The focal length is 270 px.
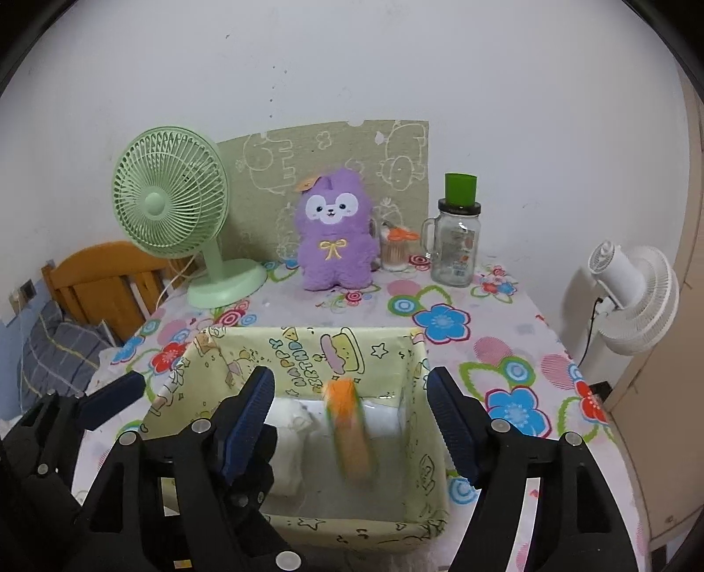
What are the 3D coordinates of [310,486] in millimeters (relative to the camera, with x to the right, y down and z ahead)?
(-32, 152, 185)

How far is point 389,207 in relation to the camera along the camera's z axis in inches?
20.50

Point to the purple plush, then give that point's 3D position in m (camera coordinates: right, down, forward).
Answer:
(335, 233), at (-0.023, -0.110, 0.431)

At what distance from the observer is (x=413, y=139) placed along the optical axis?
441mm

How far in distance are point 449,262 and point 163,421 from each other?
430 millimetres

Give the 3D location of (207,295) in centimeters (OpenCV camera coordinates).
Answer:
(-26.0, -1.2, 44.6)

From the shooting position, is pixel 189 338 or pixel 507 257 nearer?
pixel 189 338

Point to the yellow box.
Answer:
(247,352)

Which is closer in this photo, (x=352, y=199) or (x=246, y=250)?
(x=352, y=199)

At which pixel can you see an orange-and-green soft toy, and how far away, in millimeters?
(350, 434), 199 millimeters

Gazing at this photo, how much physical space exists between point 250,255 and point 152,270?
0.994 feet

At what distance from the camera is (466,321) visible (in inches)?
14.24

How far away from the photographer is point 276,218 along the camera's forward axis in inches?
21.44

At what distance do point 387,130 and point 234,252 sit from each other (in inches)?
16.83

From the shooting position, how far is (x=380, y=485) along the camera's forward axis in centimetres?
18.3

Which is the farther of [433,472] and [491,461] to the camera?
[433,472]

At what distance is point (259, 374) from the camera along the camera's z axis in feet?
0.341

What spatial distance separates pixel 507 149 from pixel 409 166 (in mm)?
220

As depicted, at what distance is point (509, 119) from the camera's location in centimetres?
38.8

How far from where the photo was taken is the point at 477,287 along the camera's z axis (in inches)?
17.09
